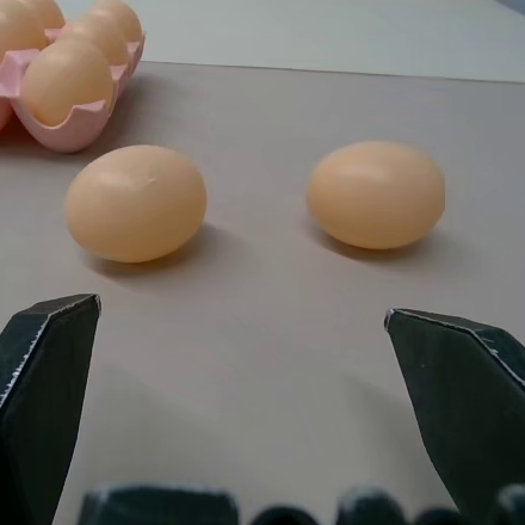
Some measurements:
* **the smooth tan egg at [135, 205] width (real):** 4.7 centimetres
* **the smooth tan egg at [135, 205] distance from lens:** 15.1 centimetres
